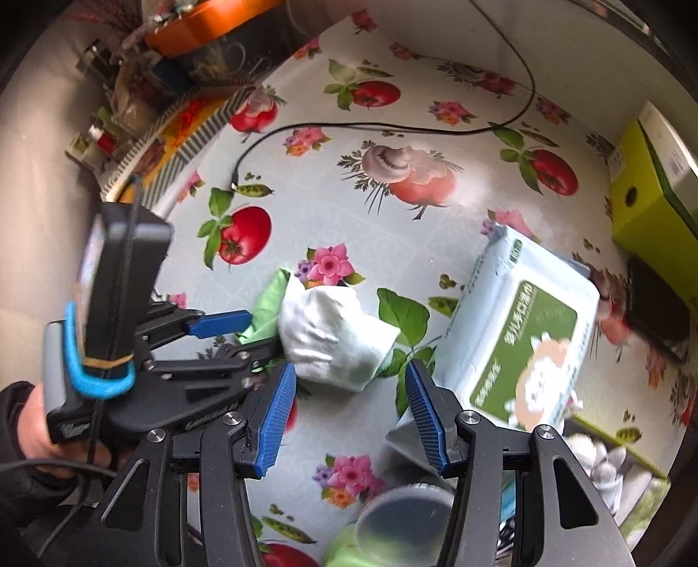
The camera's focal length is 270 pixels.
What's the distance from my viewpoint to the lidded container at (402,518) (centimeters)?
About 11.9 centimeters.
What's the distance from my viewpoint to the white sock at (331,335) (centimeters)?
About 17.7 centimeters.
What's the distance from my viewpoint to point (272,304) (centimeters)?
About 22.6 centimeters.
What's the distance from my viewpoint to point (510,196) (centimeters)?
About 21.6 centimeters.
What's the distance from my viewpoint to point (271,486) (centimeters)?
About 19.1 centimeters.
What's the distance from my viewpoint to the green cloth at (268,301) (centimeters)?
About 22.7 centimeters.
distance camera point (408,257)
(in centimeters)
Close to 22.0 centimeters.
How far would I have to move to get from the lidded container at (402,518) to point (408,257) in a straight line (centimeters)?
That's roughly 19.7 centimeters.
